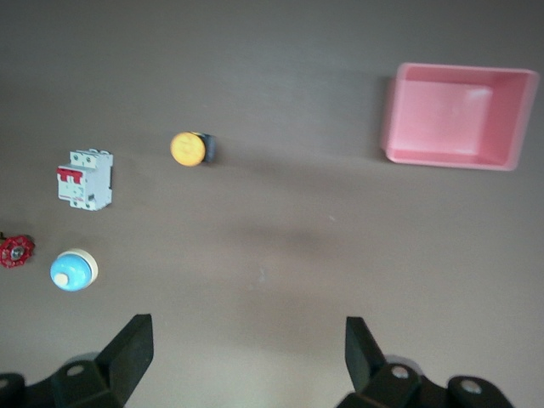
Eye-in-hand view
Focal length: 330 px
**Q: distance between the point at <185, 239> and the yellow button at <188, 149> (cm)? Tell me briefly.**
Looks like 16.9 centimeters.

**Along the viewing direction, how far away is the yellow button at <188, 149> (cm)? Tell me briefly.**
Maybe 38.6 centimeters.

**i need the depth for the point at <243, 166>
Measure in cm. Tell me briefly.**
Looks like 46.8 centimeters.

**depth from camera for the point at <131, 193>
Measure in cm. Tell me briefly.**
The camera is 48.9 centimeters from the point at <131, 193>.

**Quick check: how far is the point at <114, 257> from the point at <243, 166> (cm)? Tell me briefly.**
Roughly 25.5 centimeters in a straight line.

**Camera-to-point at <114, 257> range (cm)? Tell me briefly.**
51.7 centimeters or so.

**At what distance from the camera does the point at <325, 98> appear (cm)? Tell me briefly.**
Estimated at 43.9 centimeters.

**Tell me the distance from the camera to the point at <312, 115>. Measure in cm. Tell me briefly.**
44.5 centimeters.

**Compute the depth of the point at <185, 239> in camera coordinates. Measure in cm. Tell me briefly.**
50.2 centimeters.

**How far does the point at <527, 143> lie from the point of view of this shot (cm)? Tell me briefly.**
That's 43.9 centimeters.

